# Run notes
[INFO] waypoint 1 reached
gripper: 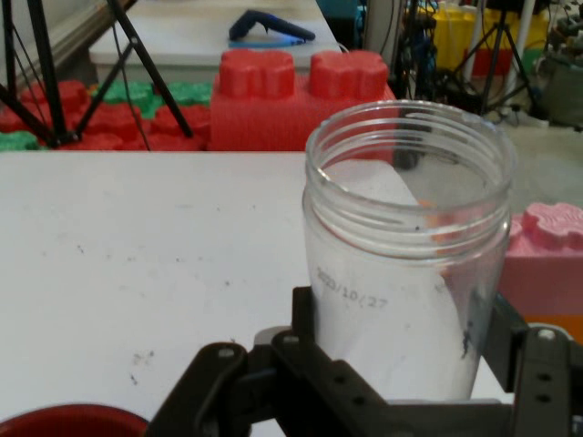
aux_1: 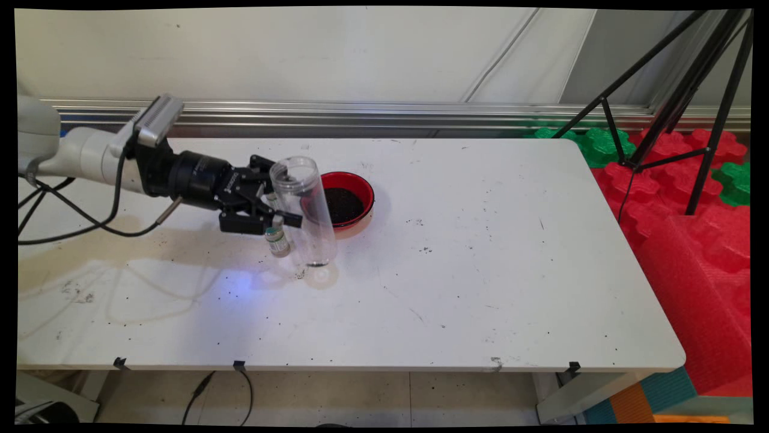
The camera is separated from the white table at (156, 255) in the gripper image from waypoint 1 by 59.5 cm.
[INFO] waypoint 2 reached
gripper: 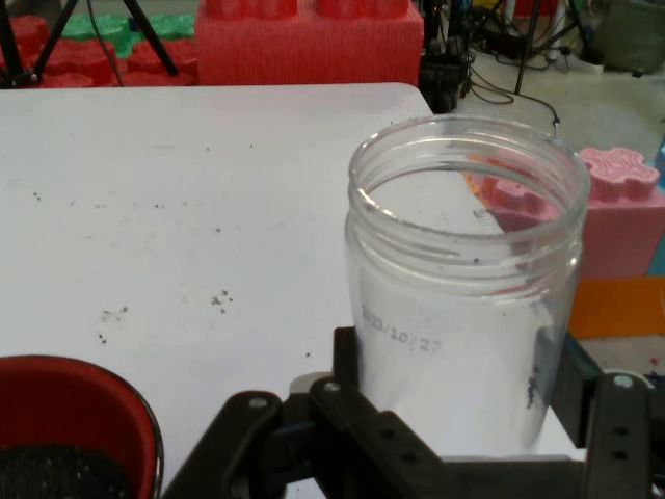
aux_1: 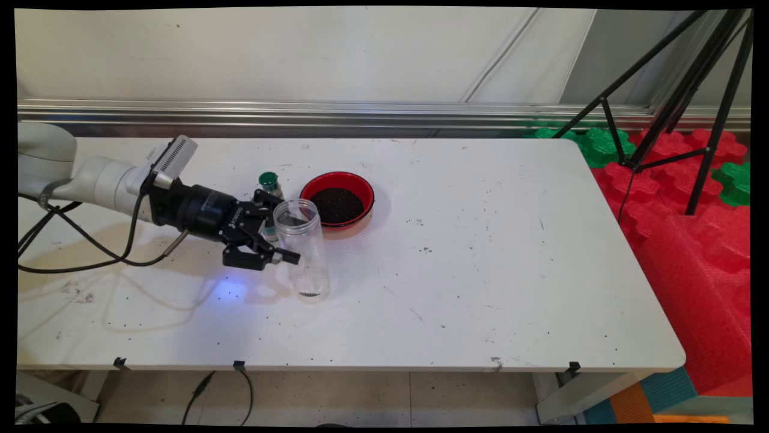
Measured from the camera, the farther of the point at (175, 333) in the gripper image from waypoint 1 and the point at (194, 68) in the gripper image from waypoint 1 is the point at (194, 68) in the gripper image from waypoint 1.
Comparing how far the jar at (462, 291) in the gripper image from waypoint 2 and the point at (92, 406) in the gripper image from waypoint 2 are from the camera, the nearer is the jar at (462, 291) in the gripper image from waypoint 2.
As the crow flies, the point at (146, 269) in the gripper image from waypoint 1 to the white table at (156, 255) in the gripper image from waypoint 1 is 2.5 cm.
